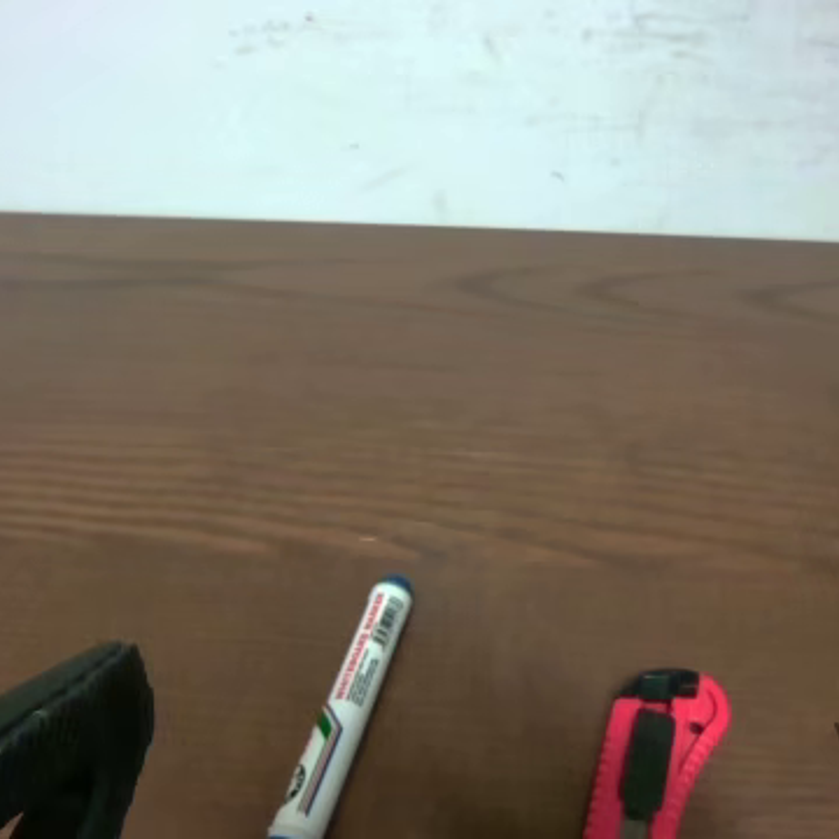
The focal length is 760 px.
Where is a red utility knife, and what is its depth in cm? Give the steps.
Pixel: (667, 721)
Edge pixels: (602, 745), (699, 770)
Size in pixels = √((699 - 602)² + (770 - 745)²) = 100 px
True size ≈ 3.1 cm
Depth = focal length × true size / size in pixels = 760 × 3.1 / 100 = 23.6 cm
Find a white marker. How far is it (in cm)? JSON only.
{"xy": [315, 784], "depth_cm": 22.1}
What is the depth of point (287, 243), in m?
0.56
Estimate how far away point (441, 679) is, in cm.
26.8
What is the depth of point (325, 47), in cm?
51.7
